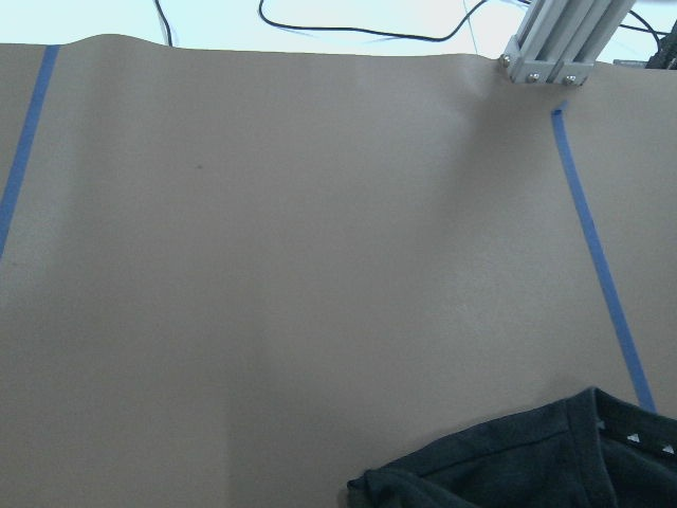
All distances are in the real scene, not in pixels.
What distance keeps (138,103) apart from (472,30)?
1.397 feet

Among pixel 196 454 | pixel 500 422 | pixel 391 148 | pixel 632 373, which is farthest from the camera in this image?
pixel 391 148

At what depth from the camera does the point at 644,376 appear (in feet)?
1.014

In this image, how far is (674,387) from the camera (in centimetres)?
30.7

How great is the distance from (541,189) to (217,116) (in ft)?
0.811

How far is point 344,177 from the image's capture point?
0.354 meters

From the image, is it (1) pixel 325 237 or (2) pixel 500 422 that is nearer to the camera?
(2) pixel 500 422

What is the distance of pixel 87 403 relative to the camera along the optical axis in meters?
0.271

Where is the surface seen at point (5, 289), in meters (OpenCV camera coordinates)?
(-0.201, 0.020, 0.295)

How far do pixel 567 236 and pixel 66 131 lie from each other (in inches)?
14.33

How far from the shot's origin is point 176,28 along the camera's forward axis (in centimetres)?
55.4

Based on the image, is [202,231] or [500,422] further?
[202,231]

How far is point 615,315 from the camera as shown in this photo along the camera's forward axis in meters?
0.326

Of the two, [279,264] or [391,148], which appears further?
[391,148]

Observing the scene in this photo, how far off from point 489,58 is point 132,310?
345mm

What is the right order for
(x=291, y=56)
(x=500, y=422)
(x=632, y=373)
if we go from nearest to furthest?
1. (x=500, y=422)
2. (x=632, y=373)
3. (x=291, y=56)

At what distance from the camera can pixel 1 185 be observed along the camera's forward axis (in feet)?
1.067

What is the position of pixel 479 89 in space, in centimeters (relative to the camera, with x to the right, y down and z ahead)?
(11.6, -13.8, 40.5)

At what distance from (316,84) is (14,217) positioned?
0.234m

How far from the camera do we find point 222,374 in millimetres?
285

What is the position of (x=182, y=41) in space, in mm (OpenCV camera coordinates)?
(-174, -239, 546)

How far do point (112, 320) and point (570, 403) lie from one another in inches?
10.85

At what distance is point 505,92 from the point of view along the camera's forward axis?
405 millimetres
